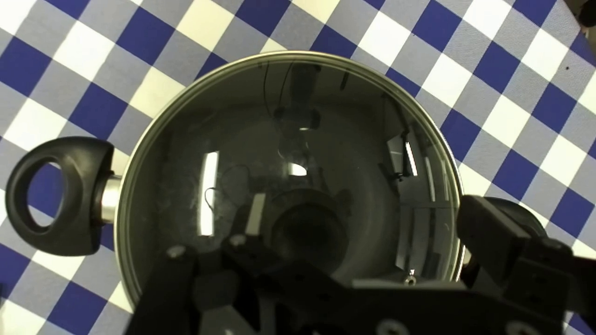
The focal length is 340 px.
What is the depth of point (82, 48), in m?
0.329
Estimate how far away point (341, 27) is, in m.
0.353
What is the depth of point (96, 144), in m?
0.238
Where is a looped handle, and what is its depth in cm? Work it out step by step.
Pixel: (84, 200)
Endpoints: (47, 252), (77, 136)
Apparent size = sqrt((77 - 47)^2 + (252 - 136)^2) = 120 px
Actual size: about 8.0 cm
Depth = focal length * actual size / apparent size = 340 * 8.0 / 120 = 22.7 cm
